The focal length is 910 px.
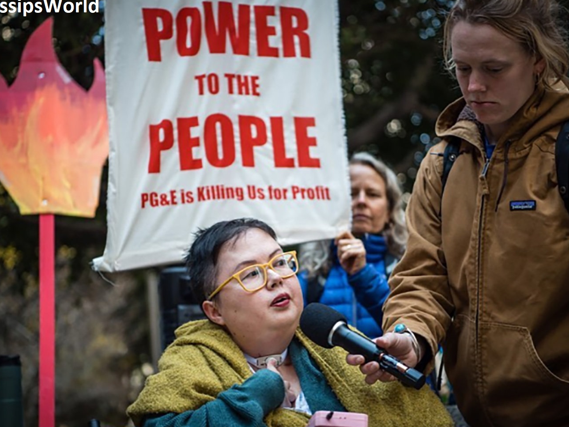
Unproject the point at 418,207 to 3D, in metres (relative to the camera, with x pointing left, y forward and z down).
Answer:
(-0.48, 3.23, -0.02)

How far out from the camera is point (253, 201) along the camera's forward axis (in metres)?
4.37

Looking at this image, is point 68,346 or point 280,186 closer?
point 280,186

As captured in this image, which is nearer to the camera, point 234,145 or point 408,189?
point 234,145

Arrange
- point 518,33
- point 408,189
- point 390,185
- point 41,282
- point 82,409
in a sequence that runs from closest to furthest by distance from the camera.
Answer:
point 518,33 < point 41,282 < point 390,185 < point 408,189 < point 82,409

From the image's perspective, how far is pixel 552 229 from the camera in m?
2.77

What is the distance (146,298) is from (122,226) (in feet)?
29.8

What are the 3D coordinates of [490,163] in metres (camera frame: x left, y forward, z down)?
(-0.67, 2.94, -0.16)

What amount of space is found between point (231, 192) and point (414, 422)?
1.68 meters

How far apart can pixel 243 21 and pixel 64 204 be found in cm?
125

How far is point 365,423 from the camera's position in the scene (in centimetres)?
255

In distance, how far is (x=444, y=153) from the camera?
10.5 ft

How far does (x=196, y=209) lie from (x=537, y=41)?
1968mm

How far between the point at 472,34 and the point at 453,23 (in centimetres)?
14

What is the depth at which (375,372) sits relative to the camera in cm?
269

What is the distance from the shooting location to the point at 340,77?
4.64 meters

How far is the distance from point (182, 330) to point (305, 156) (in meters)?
1.54

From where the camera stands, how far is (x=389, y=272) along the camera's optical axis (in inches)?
195

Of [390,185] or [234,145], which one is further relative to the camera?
[390,185]

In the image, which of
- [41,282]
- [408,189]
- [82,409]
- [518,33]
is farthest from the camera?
[82,409]

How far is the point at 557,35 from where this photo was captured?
2875 millimetres

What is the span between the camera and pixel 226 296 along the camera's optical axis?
3.04 m

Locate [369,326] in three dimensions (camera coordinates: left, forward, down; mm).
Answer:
(-454, 4835, 605)
